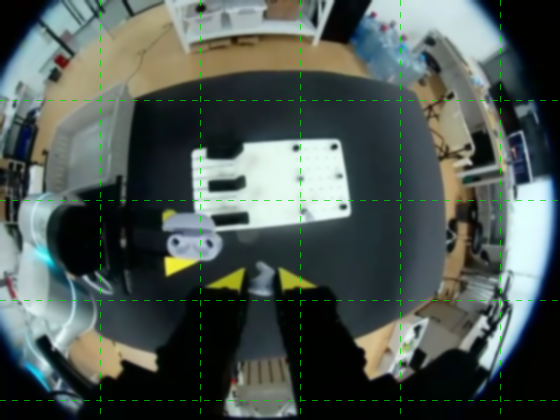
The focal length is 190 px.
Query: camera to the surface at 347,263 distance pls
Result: around 34.3 cm
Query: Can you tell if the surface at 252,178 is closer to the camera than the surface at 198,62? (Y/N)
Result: Y
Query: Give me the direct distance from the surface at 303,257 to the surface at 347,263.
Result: around 9.9 cm
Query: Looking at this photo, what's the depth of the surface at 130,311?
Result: around 30.0 cm
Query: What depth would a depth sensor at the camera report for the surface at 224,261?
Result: around 32.8 cm
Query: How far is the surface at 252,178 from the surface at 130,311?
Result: around 44.0 cm
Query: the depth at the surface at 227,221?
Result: around 30.4 cm
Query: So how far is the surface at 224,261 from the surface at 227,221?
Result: around 8.2 cm
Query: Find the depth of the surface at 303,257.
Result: around 33.7 cm
